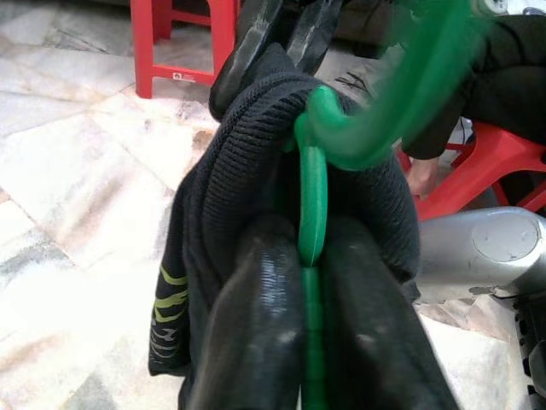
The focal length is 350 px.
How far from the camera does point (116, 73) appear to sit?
1.203m

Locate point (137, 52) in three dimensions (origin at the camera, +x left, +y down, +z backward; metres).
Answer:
(0.424, -0.467, -1.048)

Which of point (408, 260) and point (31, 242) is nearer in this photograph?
point (408, 260)

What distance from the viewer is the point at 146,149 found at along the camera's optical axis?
1.063 meters

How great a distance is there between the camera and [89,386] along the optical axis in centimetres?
73.3

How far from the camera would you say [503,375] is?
90.1 centimetres

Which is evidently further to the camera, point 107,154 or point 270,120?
point 107,154

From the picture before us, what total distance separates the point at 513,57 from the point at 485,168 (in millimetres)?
263

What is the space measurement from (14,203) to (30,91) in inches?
16.62

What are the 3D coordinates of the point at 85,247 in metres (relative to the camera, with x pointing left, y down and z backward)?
(0.489, 0.108, -0.881)

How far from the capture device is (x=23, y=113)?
105.7 centimetres

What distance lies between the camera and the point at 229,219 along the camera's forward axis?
3.50 inches

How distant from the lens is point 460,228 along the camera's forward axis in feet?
0.956

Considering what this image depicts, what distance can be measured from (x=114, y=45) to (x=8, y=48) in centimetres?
33.6

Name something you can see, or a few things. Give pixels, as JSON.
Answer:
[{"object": "green hanger", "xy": [313, 205]}]

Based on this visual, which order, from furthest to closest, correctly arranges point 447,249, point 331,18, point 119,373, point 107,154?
point 107,154, point 119,373, point 447,249, point 331,18

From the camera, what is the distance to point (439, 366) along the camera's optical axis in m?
0.060

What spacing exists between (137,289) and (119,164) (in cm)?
38.9
